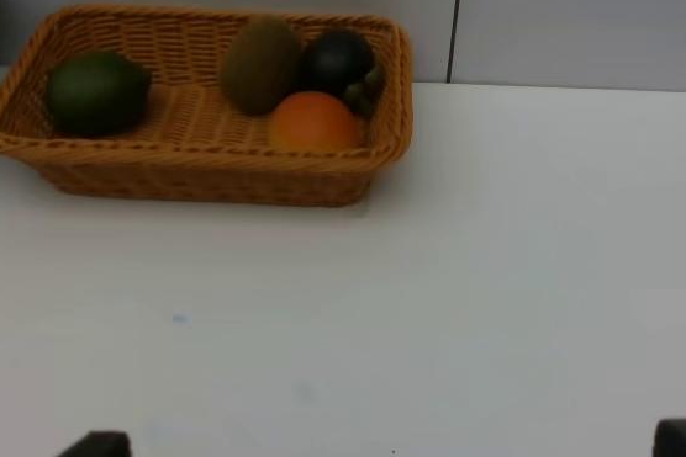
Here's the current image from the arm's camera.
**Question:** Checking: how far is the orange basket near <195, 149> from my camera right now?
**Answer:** The orange basket near <195, 149> sits about 554 mm away.

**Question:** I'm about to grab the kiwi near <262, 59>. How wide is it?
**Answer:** About 63 mm across.

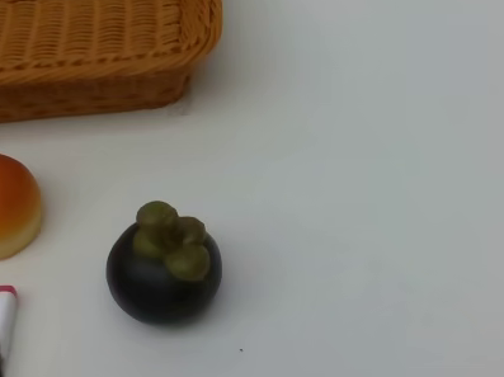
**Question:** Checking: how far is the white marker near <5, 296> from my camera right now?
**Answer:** The white marker near <5, 296> sits about 456 mm away.

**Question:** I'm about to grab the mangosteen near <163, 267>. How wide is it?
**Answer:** About 62 mm across.

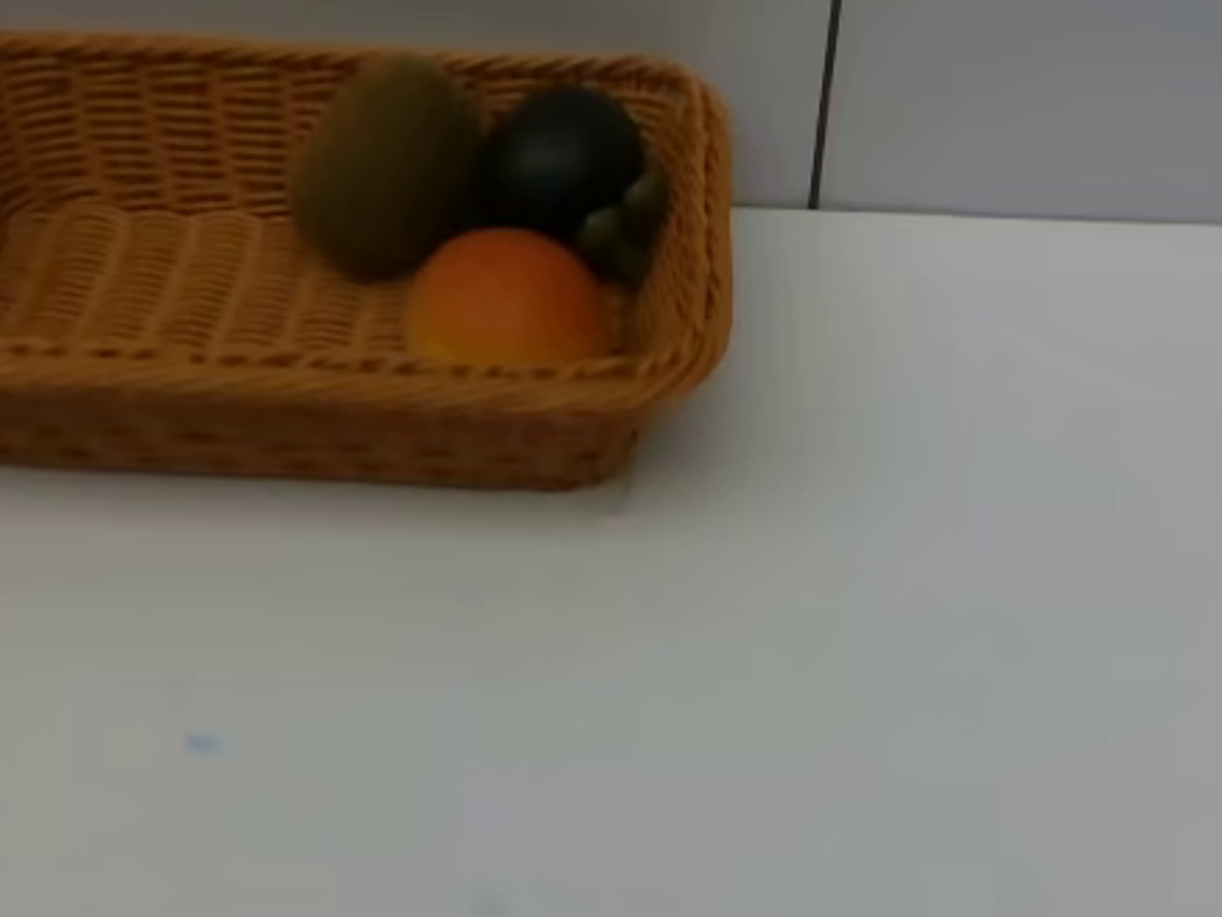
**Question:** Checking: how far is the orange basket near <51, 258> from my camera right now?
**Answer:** The orange basket near <51, 258> sits about 700 mm away.

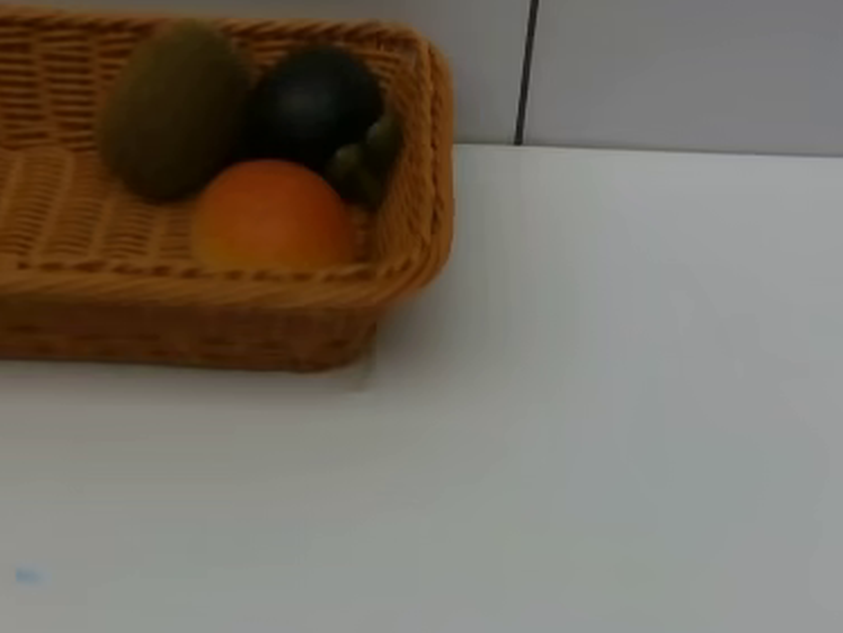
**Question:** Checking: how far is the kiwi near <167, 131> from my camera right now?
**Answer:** The kiwi near <167, 131> sits about 656 mm away.

